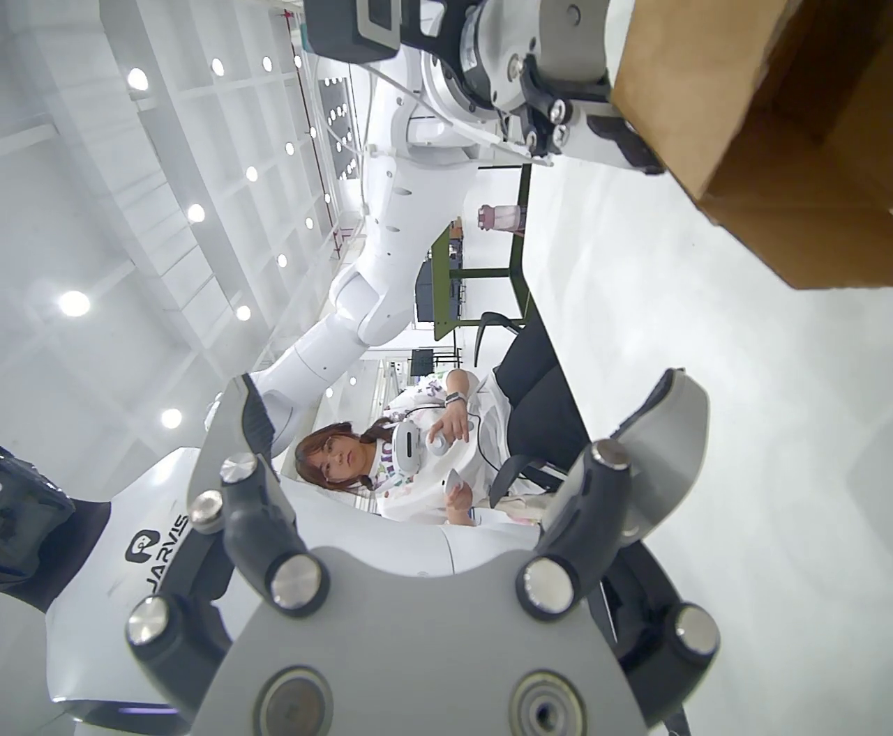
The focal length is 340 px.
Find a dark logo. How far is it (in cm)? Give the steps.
Pixel: (147, 537)
Edges: (134, 562), (151, 529)
Span in the image = √((151 - 134)² + (562 - 529)²) = 37 px
Real span ≈ 3.1 cm
Depth = focal length × real span / span in the image = 340 × 3.1 / 37 = 28.5 cm
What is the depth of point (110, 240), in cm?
355.2
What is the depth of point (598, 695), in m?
0.04
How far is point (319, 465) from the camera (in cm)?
93.2
